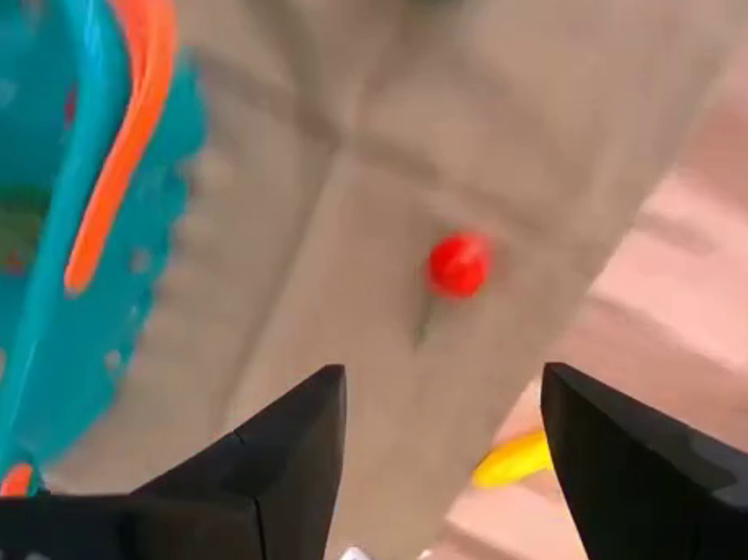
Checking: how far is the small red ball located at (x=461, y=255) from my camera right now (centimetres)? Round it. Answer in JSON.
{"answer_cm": 21}

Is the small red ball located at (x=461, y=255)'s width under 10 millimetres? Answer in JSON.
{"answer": false}

